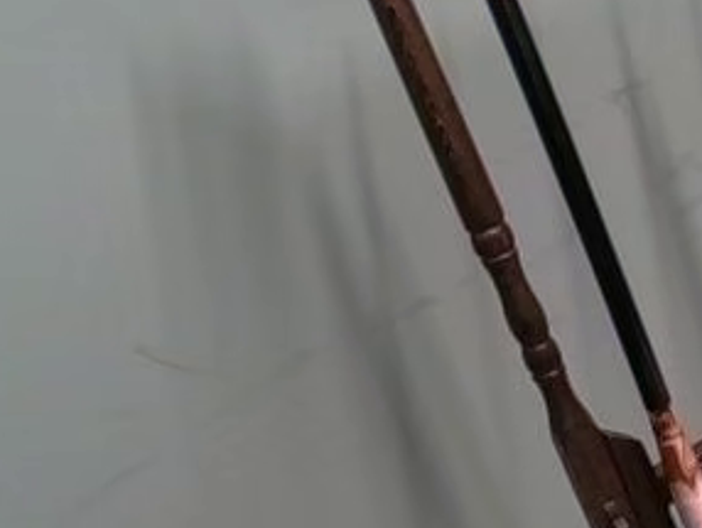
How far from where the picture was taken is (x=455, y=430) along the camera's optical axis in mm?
390

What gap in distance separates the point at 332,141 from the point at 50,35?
102 mm

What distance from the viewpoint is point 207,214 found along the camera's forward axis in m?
0.37

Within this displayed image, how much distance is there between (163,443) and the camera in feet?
1.23

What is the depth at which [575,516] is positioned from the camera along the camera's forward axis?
1.311ft

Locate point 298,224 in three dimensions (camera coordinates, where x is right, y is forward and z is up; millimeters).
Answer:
(-19, 373, 15)

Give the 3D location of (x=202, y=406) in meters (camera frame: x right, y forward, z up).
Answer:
(-0.054, 0.375, -0.053)

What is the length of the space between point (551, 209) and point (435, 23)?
0.09 m

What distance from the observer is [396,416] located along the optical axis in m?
0.39

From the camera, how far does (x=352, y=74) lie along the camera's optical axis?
1.213 feet

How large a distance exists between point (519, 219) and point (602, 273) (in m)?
0.10

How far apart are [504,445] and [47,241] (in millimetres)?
189

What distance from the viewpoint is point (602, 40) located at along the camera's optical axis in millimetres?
381

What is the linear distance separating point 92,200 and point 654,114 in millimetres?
220

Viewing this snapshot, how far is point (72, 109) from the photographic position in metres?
0.36

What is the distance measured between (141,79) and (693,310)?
0.24 metres

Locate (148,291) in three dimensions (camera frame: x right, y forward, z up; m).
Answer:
(-0.072, 0.368, -0.010)

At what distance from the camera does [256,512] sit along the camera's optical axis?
382 mm
